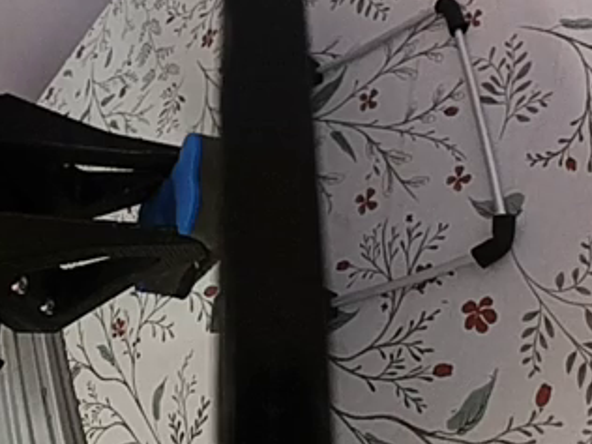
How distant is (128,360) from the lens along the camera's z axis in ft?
1.401

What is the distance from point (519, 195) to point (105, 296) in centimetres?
18.1

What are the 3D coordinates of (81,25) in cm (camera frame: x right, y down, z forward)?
(-26.4, -24.0, 73.0)

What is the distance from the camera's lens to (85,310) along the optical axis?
230 mm

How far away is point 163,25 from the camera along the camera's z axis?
56.0cm

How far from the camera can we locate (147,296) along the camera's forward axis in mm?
437

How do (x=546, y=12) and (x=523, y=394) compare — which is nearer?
(x=523, y=394)

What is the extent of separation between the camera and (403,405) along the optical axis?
0.926ft

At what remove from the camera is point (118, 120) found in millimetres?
553

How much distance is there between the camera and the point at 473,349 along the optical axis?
26.9 centimetres

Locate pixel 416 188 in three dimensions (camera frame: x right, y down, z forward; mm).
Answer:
(61, -16, 317)

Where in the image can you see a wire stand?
(484,133)

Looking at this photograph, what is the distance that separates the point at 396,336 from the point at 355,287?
0.121 feet

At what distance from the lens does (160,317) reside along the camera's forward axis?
0.419 meters

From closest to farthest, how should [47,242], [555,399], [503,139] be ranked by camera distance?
[47,242] → [555,399] → [503,139]

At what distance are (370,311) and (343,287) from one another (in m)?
0.023

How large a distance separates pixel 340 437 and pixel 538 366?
0.102 metres

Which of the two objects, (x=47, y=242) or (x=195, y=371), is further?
(x=195, y=371)

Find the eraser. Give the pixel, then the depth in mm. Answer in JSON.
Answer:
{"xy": [184, 190], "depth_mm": 204}
